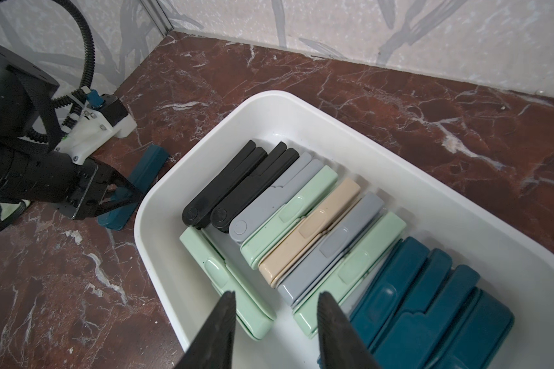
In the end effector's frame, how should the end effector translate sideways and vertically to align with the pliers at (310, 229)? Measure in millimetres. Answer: You'd move 39 millimetres to the right and 67 millimetres down.
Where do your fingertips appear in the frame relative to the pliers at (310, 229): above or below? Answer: The fingertips appear below the pliers at (310, 229) in the frame.
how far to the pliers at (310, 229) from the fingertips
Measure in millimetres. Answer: The pliers at (310, 229) is 149 millimetres away.
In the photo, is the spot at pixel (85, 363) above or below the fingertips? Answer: The spot at pixel (85, 363) appears below the fingertips in the photo.
